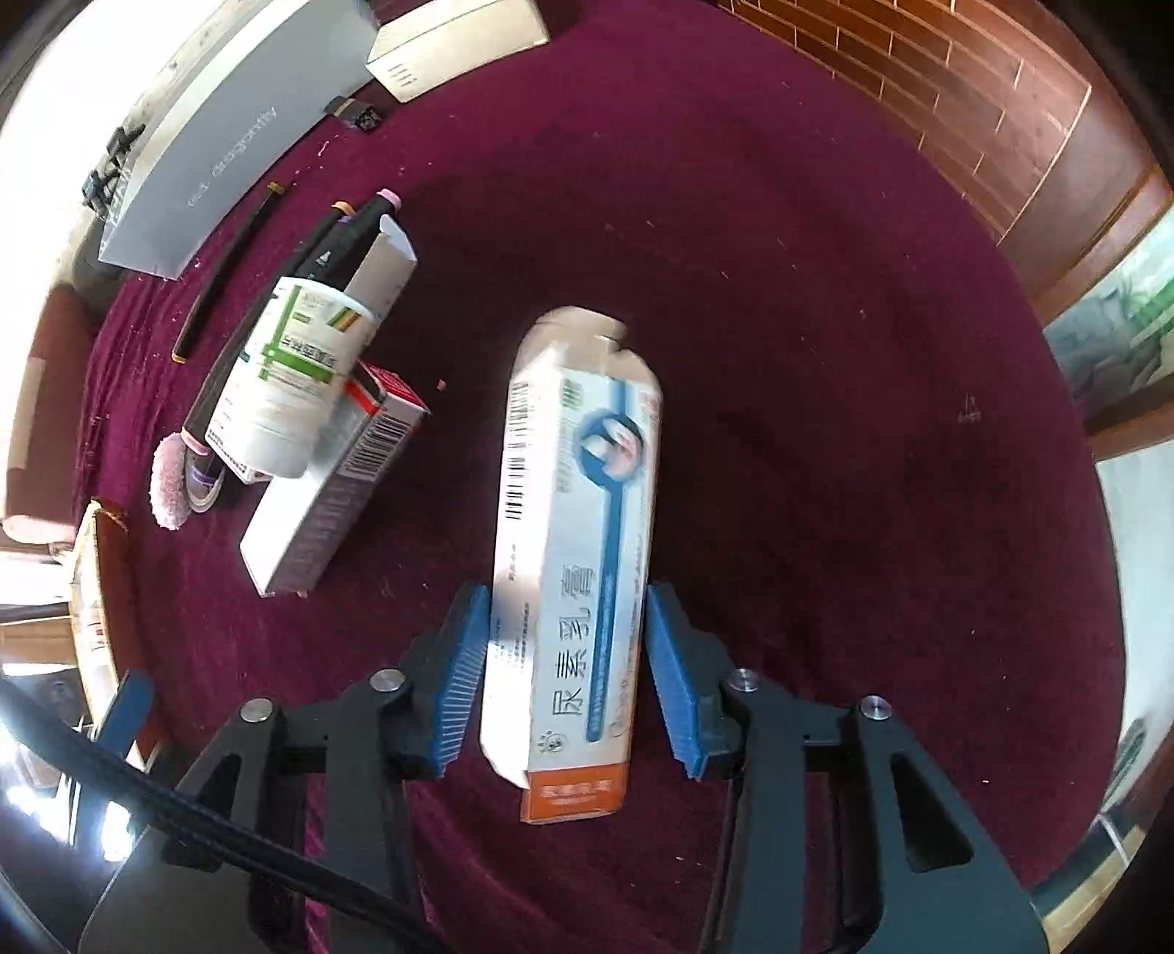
Query: Does the width of the white ointment box at pixel (x=573, y=529) exceed 20 millimeters?
Result: yes
Query: Please report the distance between the lens and the white ointment box at pixel (x=573, y=529). [millimeters] Leave out the unit.
Result: 107
